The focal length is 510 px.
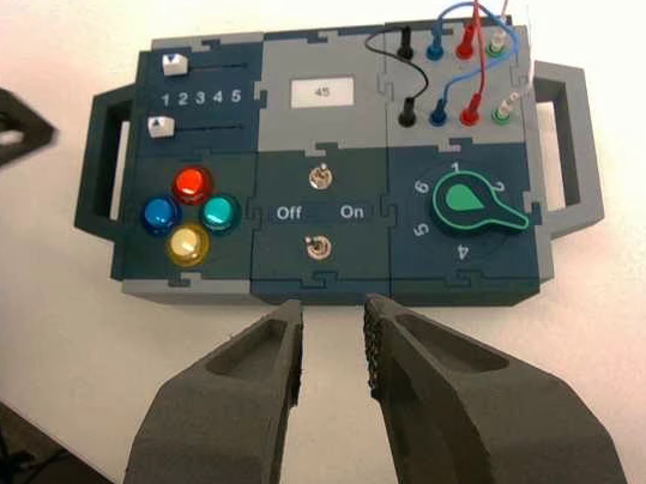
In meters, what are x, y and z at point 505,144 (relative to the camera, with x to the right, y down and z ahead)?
(0.129, -0.070, 0.366)

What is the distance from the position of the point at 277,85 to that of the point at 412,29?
114mm

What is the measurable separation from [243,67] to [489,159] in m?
0.206

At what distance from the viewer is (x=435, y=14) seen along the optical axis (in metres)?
0.496

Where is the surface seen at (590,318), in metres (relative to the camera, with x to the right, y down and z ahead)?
(0.213, 0.061, 0.417)

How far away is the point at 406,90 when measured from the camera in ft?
1.268

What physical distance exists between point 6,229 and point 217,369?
0.505 m

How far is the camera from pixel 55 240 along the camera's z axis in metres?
0.486

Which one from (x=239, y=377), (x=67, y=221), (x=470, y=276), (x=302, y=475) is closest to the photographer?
(x=239, y=377)

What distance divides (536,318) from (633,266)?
0.293ft

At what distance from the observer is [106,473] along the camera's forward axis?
0.433m

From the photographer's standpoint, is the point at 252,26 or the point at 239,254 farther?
the point at 252,26

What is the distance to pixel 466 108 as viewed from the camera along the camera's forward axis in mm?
371

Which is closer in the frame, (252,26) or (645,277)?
(645,277)

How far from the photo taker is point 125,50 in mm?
529

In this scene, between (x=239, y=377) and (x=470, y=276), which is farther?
(x=470, y=276)

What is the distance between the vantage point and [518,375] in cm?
8.7

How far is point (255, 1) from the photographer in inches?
20.64

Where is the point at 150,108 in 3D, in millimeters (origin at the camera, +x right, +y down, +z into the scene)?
(-142, -110, 411)

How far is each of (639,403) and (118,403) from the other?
0.424m

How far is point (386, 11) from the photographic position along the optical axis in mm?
503

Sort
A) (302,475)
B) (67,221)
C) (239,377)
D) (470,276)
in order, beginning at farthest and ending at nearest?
(67,221), (302,475), (470,276), (239,377)
